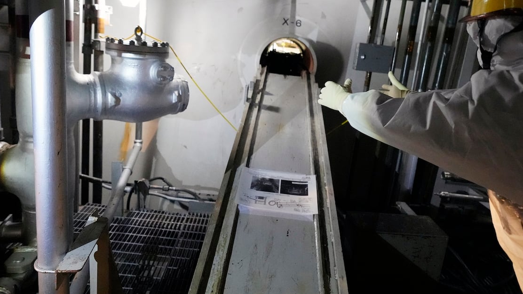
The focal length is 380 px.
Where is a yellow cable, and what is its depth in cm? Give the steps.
Location: (187, 74)
Edge pixels: (135, 30), (237, 130)
Apparent size = sqrt((237 - 135)**2 + (130 - 30)**2) = 143 px
Physical size ~ 83.6 cm
Distance = focal length * physical size / apparent size = 380 * 83.6 / 143 = 222.2 cm
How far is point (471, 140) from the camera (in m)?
0.813
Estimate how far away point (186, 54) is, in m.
2.234
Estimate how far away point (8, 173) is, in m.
1.292
